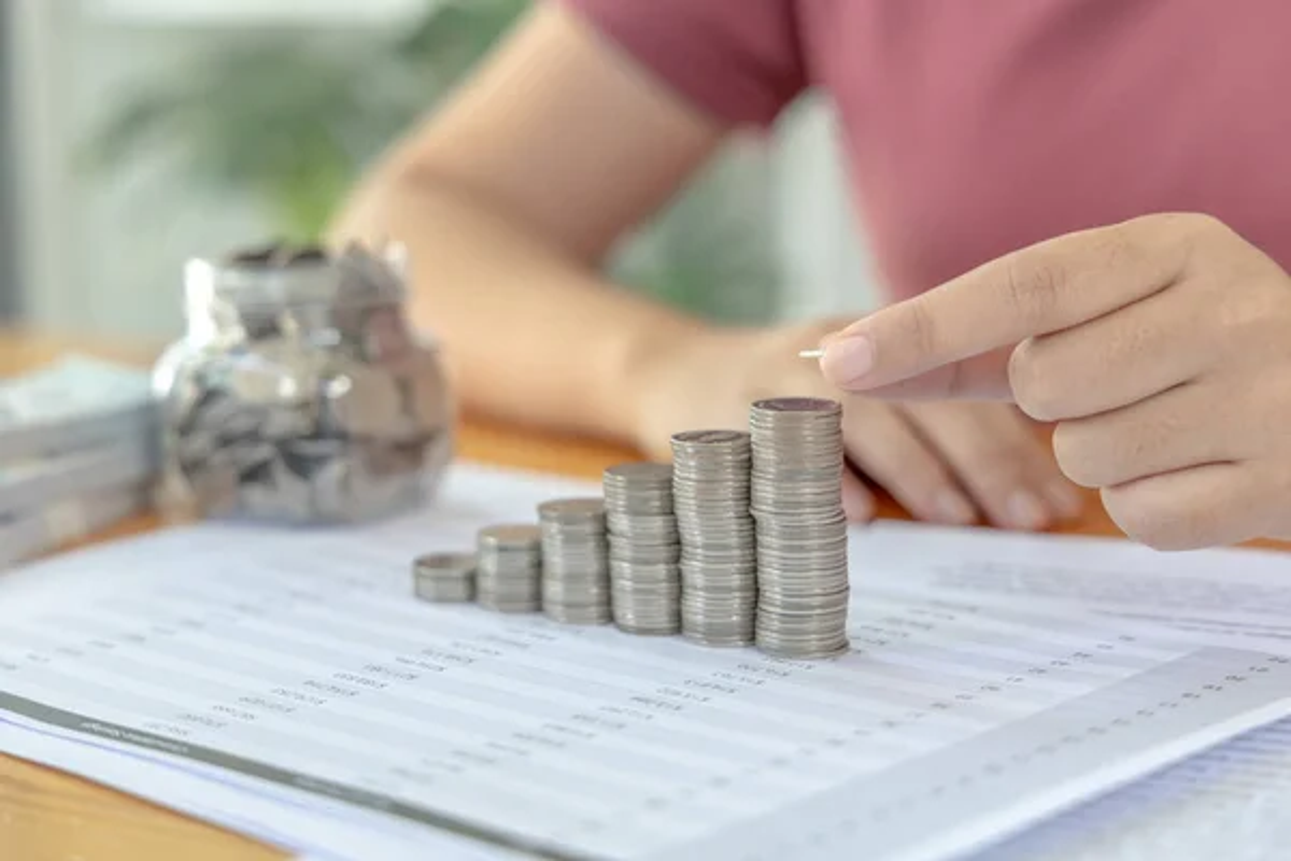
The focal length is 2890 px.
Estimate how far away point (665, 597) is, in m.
0.737
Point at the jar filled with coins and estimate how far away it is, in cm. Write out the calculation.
Location: (302, 390)
Edge pixels: (153, 375), (452, 410)
Span in the image = √((452 - 153)² + (410 - 375)²) = 301 px
True span ≈ 9.0 cm
Distance = focal length × true span / span in the image = 2890 × 9.0 / 301 = 86.4 cm
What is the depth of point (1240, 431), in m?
0.725
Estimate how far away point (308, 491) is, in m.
0.859
